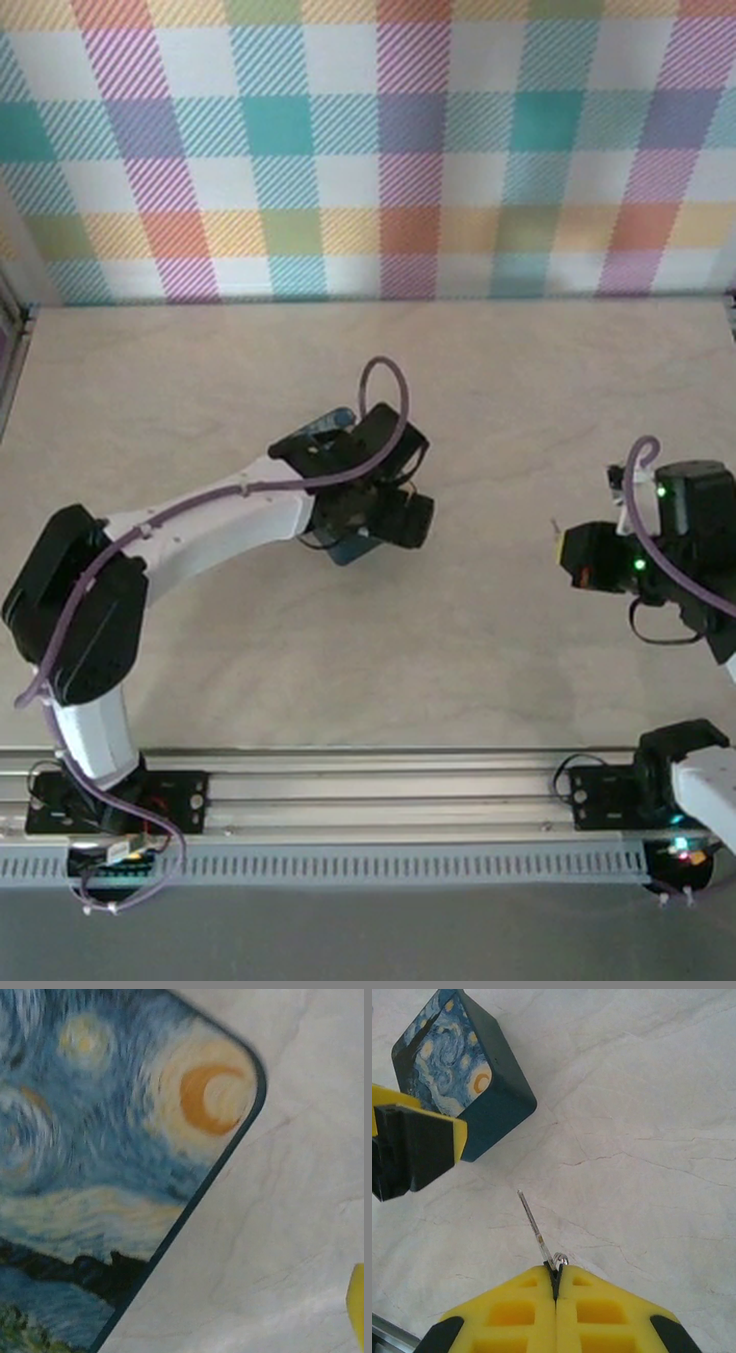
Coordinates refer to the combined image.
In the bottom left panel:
Q1. Does the end effector need a leftward or rightward shift to align with the starry-night box at (x=21, y=1089)? Use a full sentence.
A1. Compared with the jaws, the starry-night box at (x=21, y=1089) is off to the left.

Q2. What's the tool-frame vertical offset between the gripper's line and the starry-night box at (x=21, y=1089)? Use a full sentence.
A2. Aligning the fingers with the starry-night box at (x=21, y=1089), as seen in the wrist camera, takes a vertical move of 35 millimeters up.

